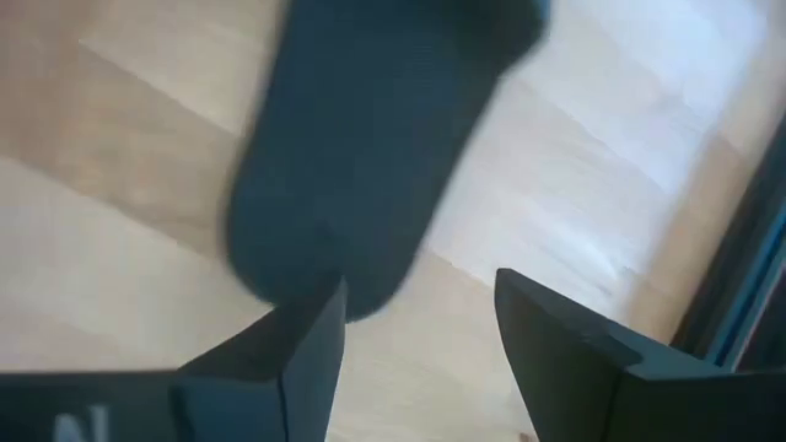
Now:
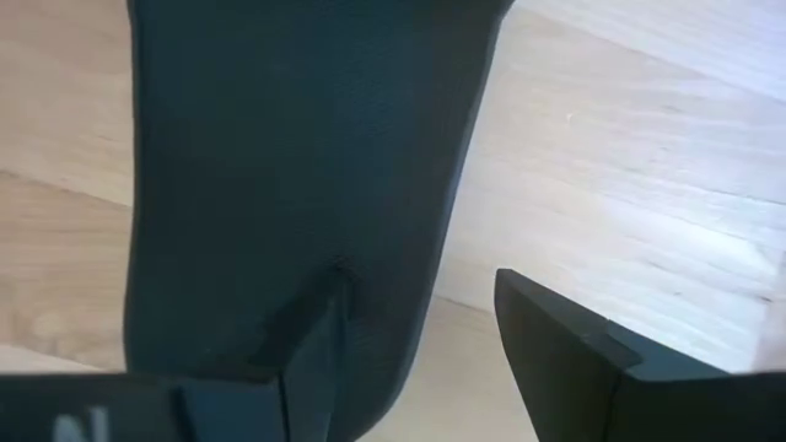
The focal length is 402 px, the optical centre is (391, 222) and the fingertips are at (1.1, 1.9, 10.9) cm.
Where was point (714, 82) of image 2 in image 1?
[602, 147]
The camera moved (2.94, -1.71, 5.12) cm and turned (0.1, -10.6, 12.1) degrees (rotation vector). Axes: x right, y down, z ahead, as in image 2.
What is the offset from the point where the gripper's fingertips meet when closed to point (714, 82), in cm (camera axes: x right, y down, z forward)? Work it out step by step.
Same point in image 1: (602, 147)
Lens distortion: small, but there's too little parallax to triangulate reliably
Estimated depth ≈ 12.9 cm
Right of the camera = (x - centre x) × depth / focal length = (714 - 391) × 12.9 / 402 = 10.4 cm
Down from the camera = (y - centre y) × depth / focal length = (82 - 222) × 12.9 / 402 = -4.5 cm
From the fingertips = (right, down, depth) - fingertips = (10.4, -4.5, 12.9) - (1.1, 1.9, 10.9) = (9.3, -6.4, 2.0) cm
Between the fingers? no
